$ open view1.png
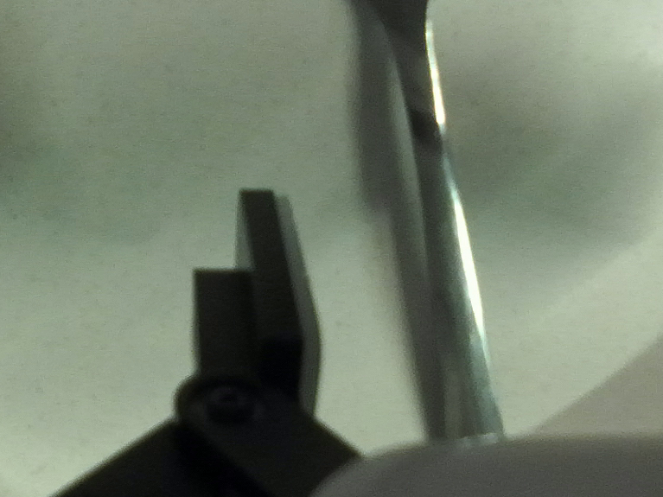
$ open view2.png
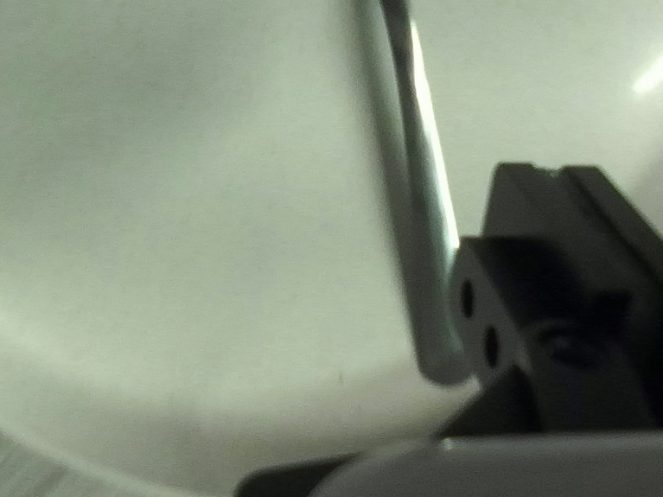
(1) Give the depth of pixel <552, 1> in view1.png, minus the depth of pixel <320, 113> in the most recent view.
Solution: -5.1 cm
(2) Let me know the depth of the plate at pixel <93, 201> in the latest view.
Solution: 21.7 cm
